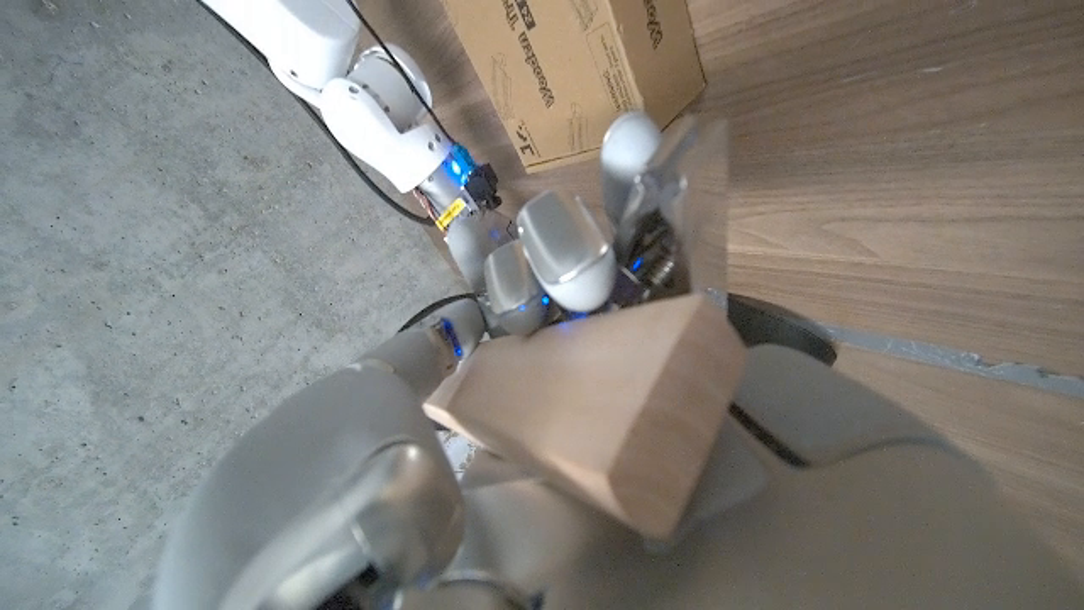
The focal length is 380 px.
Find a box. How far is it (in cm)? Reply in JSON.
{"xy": [576, 60], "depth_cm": 24.0}
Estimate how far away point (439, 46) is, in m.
0.43
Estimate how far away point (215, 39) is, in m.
0.62
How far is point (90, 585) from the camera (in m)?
0.65
